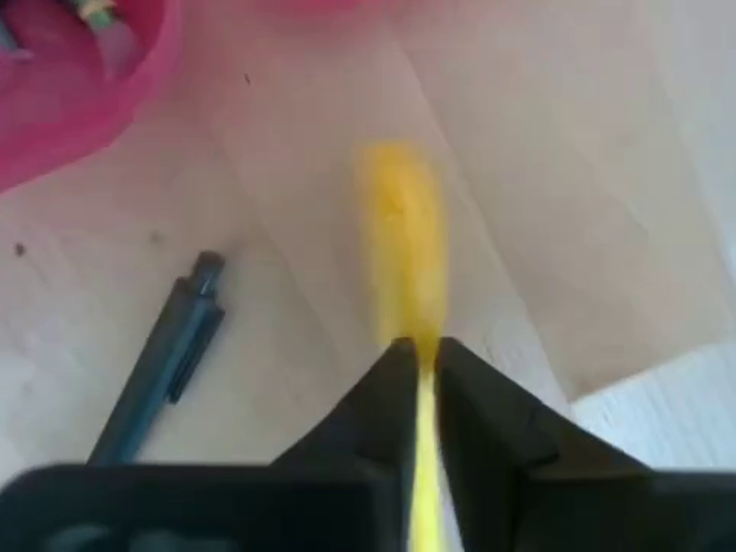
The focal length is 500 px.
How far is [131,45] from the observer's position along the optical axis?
104 millimetres

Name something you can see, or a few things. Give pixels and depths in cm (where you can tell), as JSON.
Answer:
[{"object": "black pen", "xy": [166, 368], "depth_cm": 12.4}, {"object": "yellow pencil", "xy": [425, 374]}]

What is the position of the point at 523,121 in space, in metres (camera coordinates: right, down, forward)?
(0.035, -0.035, 0.110)

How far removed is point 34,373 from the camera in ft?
0.439

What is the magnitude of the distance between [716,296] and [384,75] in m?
0.095

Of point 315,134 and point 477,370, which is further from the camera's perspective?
point 315,134

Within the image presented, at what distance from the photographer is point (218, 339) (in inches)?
5.03

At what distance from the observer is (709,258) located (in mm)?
115

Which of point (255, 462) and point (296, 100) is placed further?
point (255, 462)

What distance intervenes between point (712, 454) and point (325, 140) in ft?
0.418

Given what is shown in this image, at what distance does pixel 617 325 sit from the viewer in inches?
4.73

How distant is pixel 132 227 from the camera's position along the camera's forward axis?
0.122 m

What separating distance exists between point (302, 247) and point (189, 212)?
0.029 meters

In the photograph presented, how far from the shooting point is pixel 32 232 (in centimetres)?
12.4

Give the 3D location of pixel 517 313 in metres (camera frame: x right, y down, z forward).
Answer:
(0.037, 0.009, 0.121)

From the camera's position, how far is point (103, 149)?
0.118 meters

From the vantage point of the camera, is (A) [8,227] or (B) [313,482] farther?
(A) [8,227]

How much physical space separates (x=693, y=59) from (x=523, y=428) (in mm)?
94
